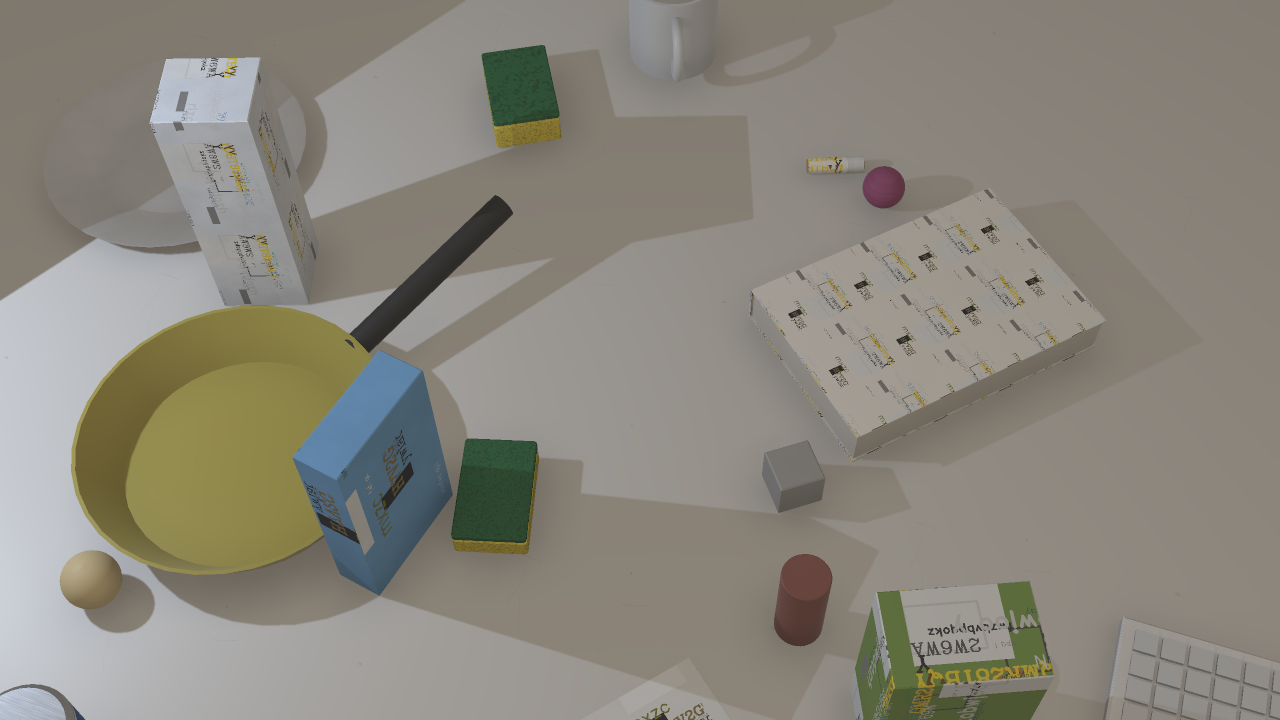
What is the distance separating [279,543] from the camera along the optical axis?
1.089 metres

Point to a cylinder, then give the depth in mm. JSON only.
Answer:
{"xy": [802, 599], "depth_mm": 978}

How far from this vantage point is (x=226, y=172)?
1.087 metres

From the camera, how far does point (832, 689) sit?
102.1 cm

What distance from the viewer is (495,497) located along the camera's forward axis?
108.5 centimetres

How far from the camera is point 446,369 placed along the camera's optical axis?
1.182m

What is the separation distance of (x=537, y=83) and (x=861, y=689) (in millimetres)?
635

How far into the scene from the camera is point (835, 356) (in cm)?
114.1

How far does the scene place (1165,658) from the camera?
1013 millimetres

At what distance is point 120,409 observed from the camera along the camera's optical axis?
113.5 cm

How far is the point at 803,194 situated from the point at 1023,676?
0.545 metres

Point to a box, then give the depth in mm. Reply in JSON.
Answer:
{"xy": [376, 471], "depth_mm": 975}

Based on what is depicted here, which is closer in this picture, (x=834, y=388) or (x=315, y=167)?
(x=834, y=388)

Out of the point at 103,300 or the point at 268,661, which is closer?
the point at 268,661

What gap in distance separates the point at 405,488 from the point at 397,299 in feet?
0.627

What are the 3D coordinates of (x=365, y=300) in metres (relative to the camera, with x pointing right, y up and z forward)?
(-0.232, 0.050, 1.224)

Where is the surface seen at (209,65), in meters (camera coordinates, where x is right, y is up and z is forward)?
(-0.320, 0.219, 1.076)

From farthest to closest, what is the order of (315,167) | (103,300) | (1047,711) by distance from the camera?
(315,167)
(103,300)
(1047,711)

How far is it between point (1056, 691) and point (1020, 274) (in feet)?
1.138
